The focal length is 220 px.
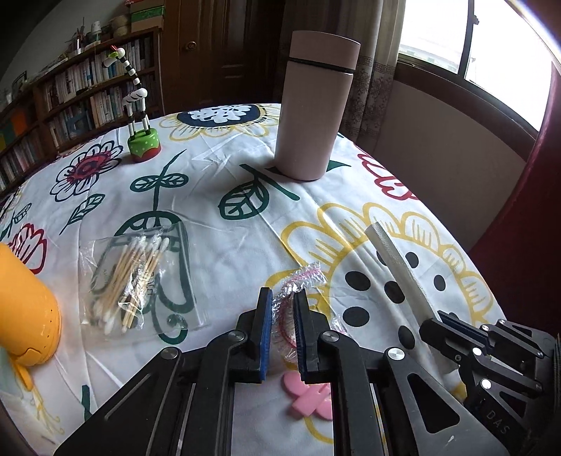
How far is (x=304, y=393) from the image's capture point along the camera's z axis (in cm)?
10.1

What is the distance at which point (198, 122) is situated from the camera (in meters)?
0.307

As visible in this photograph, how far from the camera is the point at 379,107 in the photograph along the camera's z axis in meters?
0.883

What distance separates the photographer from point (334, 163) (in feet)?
0.861

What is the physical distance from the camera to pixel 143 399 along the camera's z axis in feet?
0.142

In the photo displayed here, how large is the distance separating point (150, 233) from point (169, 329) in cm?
8.2

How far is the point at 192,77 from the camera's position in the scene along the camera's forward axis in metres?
1.040

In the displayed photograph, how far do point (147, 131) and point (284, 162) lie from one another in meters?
0.186

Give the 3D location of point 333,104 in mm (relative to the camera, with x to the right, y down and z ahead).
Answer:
(47, -121, 165)

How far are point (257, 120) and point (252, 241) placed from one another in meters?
0.258

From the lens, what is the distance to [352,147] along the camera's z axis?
308mm

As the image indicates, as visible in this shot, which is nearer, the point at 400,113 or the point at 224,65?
the point at 400,113

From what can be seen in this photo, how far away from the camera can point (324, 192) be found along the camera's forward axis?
0.724 ft

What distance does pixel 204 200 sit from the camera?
19.1 centimetres

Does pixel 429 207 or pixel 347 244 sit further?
pixel 429 207

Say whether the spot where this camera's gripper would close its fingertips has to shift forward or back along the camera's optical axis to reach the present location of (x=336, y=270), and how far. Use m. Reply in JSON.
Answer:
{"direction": "forward", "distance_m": 0.029}

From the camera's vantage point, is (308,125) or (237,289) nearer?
(237,289)

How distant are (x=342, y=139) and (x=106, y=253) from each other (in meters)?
0.358

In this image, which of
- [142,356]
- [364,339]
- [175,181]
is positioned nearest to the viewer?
[142,356]

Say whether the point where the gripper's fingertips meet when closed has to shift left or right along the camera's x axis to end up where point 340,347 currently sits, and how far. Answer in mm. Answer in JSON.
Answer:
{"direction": "right", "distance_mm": 22}

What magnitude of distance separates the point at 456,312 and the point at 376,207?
0.139 m

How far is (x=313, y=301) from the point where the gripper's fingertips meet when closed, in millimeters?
26

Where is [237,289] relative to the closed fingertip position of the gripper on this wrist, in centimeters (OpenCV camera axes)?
(-2.9, 0.1, 1.1)

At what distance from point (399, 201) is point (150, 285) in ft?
0.884

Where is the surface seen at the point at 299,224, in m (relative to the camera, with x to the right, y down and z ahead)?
(0.016, -0.011, 0.185)

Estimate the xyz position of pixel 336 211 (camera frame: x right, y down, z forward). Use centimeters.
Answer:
(5.2, -2.5, 20.2)

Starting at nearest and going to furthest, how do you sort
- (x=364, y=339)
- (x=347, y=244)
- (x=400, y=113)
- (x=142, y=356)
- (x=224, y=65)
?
(x=142, y=356) < (x=364, y=339) < (x=347, y=244) < (x=400, y=113) < (x=224, y=65)
